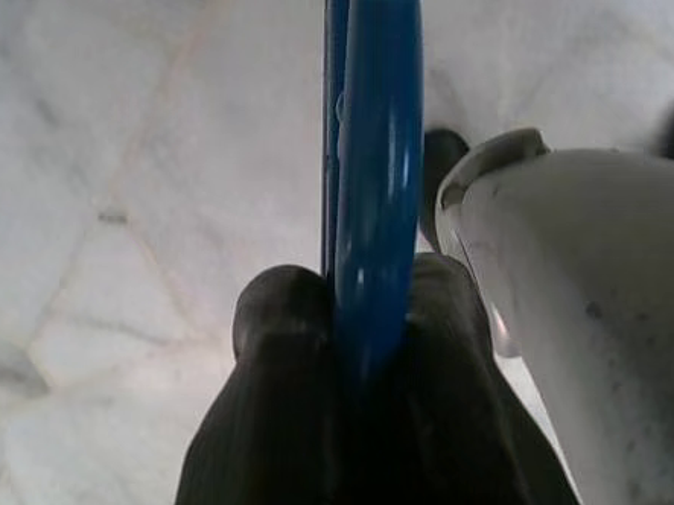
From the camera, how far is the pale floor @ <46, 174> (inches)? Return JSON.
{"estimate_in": 25.3}

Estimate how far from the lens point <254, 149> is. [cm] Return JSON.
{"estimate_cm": 61.3}

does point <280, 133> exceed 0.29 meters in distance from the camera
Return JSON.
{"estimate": true}

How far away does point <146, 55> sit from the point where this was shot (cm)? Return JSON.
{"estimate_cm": 60.0}

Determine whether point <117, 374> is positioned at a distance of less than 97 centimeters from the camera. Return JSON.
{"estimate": true}

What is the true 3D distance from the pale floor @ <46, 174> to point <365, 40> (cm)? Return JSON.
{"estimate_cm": 66.0}

